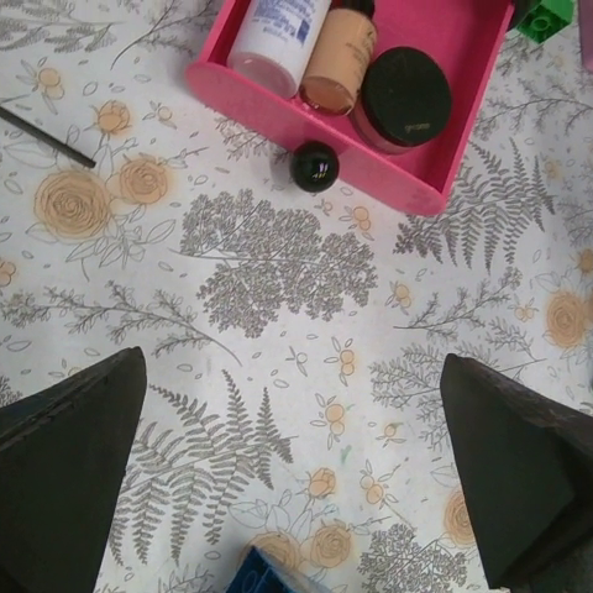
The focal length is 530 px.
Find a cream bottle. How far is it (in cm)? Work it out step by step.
Location: (339, 61)
Edge pixels: (315, 45), (368, 64)
Apparent span = sqrt((368 - 315)^2 + (64 - 45)^2) = 56 px
True span: about 3.4 cm
Depth = focal length * true span / apparent span = 530 * 3.4 / 56 = 32.2 cm
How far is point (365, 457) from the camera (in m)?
0.35
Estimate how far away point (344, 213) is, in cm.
35.5
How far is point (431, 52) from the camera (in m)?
0.38
